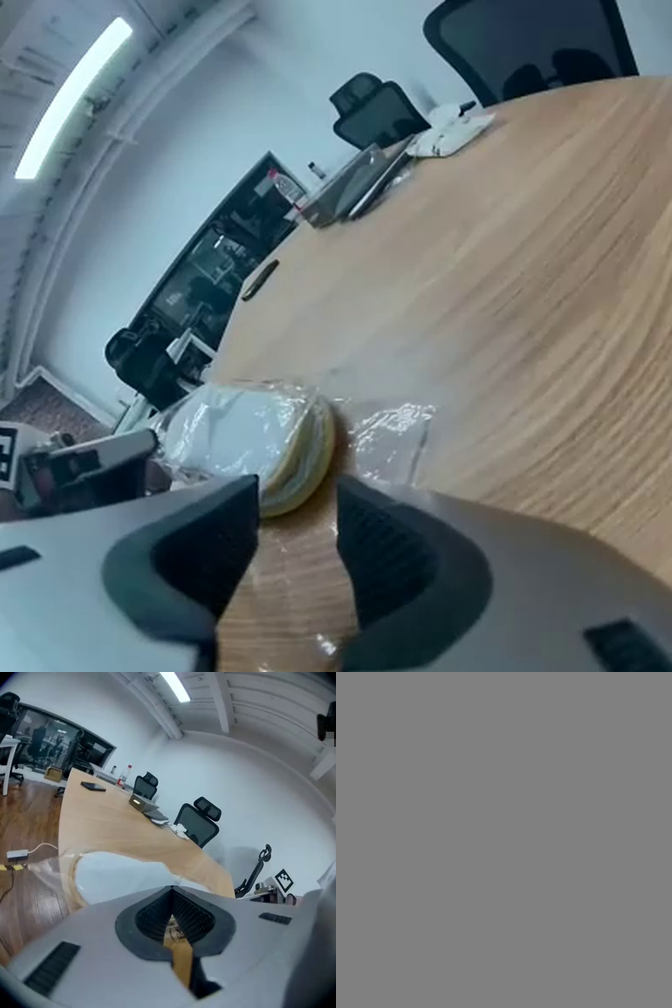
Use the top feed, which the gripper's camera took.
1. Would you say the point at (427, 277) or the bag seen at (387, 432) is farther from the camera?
point at (427, 277)
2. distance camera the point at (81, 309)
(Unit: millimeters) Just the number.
2485
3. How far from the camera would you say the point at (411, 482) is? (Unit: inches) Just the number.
4.2
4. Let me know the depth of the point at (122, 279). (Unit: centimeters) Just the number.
252.6
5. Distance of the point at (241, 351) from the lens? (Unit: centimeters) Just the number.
43.0
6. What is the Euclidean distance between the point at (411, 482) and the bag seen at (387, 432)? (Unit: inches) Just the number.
1.3
